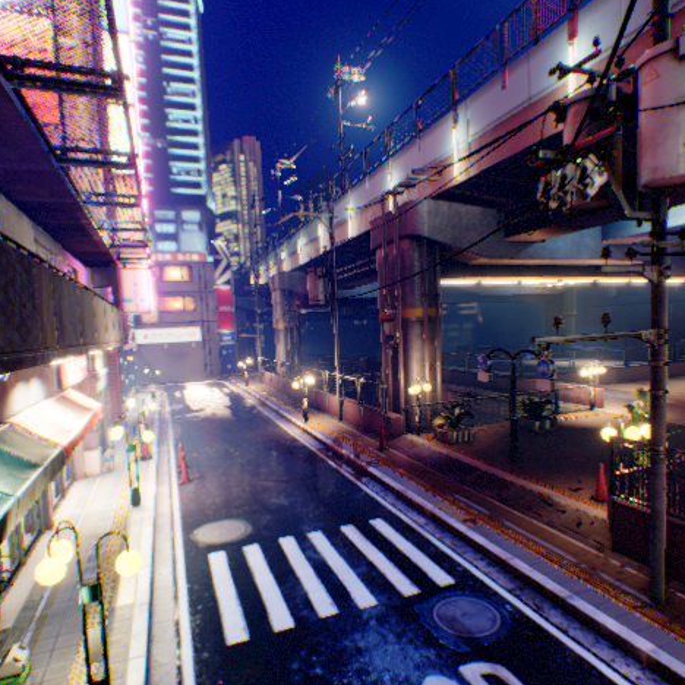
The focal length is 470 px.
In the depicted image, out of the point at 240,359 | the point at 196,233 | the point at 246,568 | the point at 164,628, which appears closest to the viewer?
the point at 164,628

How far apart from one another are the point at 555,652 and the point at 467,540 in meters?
3.33

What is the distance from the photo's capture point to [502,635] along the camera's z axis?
6.76 metres

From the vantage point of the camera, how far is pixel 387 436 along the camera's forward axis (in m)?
18.0

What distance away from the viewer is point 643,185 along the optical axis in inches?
242

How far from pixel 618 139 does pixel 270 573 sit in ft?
30.8

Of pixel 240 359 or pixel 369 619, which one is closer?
pixel 369 619

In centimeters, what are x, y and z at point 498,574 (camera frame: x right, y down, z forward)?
(288, 429, 843)

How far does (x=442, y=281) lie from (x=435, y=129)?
250 inches

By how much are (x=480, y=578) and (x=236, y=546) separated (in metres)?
5.15

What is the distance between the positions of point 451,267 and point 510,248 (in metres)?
2.48

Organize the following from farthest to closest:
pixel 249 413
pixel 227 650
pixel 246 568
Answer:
1. pixel 249 413
2. pixel 246 568
3. pixel 227 650

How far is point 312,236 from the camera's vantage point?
107 ft

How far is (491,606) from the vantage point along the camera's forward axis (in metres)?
7.49

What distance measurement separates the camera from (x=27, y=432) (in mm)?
7340

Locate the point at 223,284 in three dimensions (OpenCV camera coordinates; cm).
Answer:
(-1263, -603, 5012)

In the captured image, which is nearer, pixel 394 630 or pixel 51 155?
pixel 394 630

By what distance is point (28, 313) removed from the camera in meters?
5.01

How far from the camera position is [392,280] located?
2005 cm

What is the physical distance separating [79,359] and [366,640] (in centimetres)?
1128

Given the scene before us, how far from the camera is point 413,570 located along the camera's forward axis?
8.75 m

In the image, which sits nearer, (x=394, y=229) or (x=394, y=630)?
(x=394, y=630)

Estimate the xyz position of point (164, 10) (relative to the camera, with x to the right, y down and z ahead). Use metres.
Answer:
(-26.65, -49.57, 72.92)
